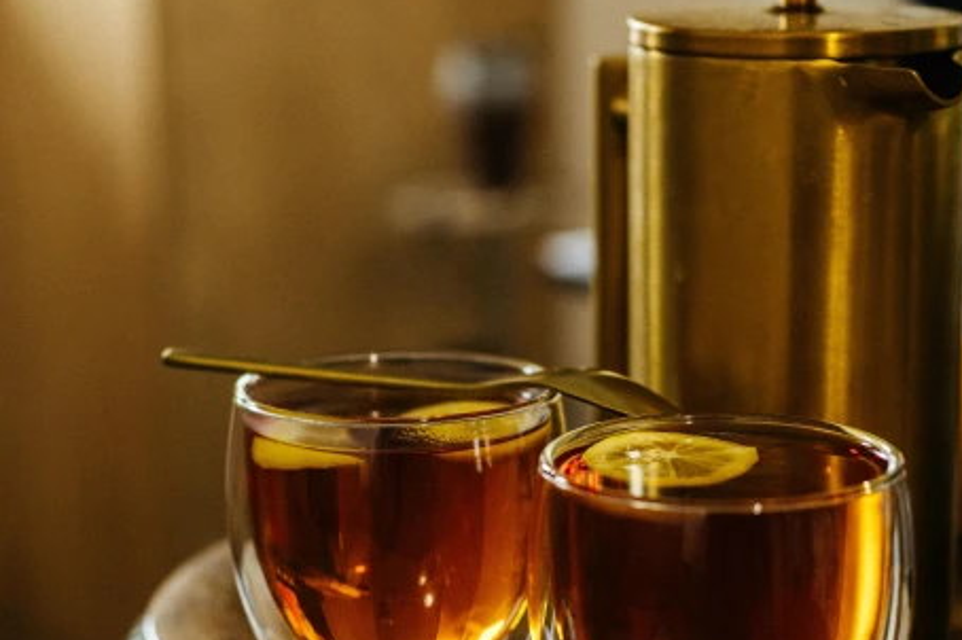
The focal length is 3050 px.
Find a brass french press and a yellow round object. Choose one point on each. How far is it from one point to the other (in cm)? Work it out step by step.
Brass french press: pixel (799, 225), depth ≈ 83.4 cm
Yellow round object: pixel (668, 460), depth ≈ 76.0 cm
Difference across the image ≈ 7.5 cm
Depth difference = 83.4 - 76.0 = 7.4 cm
Total distance = sqrt(difference across the image^2 + depth difference^2) = sqrt(7.5^2 + 7.4^2) = 10.5 cm
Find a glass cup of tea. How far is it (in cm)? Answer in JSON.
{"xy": [721, 621], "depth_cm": 73.4}
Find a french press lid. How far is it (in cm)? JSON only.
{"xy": [799, 13], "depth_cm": 85.2}
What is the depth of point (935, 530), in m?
0.877
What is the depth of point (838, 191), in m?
0.831
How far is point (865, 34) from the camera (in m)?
0.820
